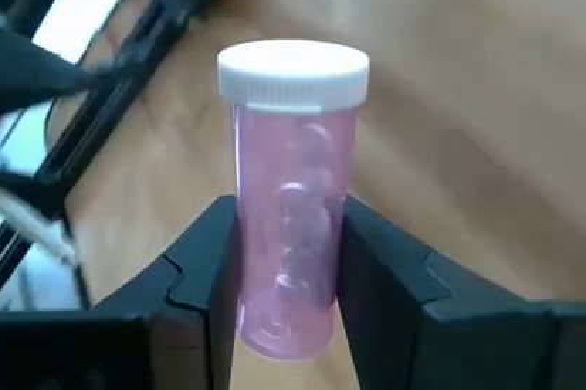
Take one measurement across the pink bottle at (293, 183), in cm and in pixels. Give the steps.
Real size ≈ 6.7 cm
Edge pixels: (293, 40), (293, 359)
Size in pixels = 359 - 40 = 319 px
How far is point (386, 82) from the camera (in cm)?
35.3
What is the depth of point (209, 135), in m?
0.47
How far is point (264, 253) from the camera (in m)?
0.09
